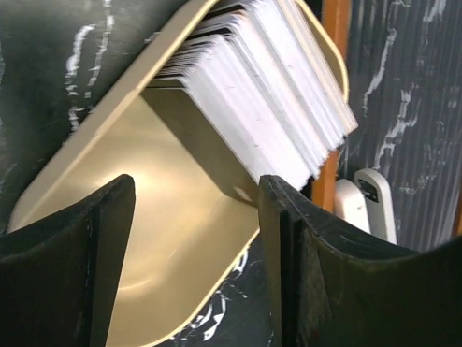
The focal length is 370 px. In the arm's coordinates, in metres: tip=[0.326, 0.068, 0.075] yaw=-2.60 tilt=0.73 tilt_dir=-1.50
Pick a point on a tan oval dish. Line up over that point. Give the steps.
Tan oval dish: pixel (193, 228)
Spot straight below the gripper: (157, 146)
Gap right in the picture ≈ 0.021 m
Gap up in the picture ≈ -0.053 m
Picture right, in the arm's axes = (cos(yaw), sin(yaw)) = (cos(-2.60), sin(-2.60)) = (-0.857, -0.516)
Picture up, in the arm's axes = (-sin(yaw), cos(yaw)) = (0.516, -0.857)
Move = gap right × picture right + gap up × picture up = 0.021 × (-0.857, -0.516) + (-0.053) × (0.516, -0.857) = (-0.045, 0.035) m
Goal = tip + move = (0.326, 0.068) + (-0.045, 0.035) = (0.281, 0.103) m
Distance to move = √((-0.045)² + 0.035²) = 0.057 m
Lined up already (within 0.02 m)? 0.057 ≥ 0.02, so no
